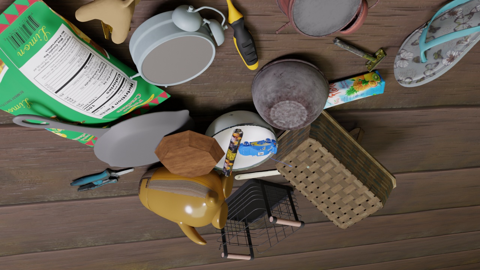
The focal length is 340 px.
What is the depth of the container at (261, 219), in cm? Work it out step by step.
Opposite edges: (225, 224), (304, 224)
True size across the view ≈ 22.3 cm
Size in the image = 304 - 225 = 79 px
Depth = focal length * true size / size in the image = 340 * 22.3 / 79 = 96.0 cm
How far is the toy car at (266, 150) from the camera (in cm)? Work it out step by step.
Opposite edges: (238, 152), (290, 165)
True size across the view ≈ 10.3 cm
Size in the image = sqrt((290 - 238)^2 + (165 - 152)^2) = 54 px
Depth = focal length * true size / size in the image = 340 * 10.3 / 54 = 64.9 cm
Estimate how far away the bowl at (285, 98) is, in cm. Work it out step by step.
Opposite edges: (251, 93), (329, 93)
True size across the view ≈ 14.1 cm
Size in the image = 329 - 251 = 78 px
Depth = focal length * true size / size in the image = 340 * 14.1 / 78 = 61.5 cm
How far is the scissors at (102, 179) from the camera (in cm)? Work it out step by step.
Opposite edges: (71, 185), (134, 168)
True size across the view ≈ 14.8 cm
Size in the image = sqrt((134 - 71)^2 + (185 - 168)^2) = 65 px
Depth = focal length * true size / size in the image = 340 * 14.8 / 65 = 77.4 cm
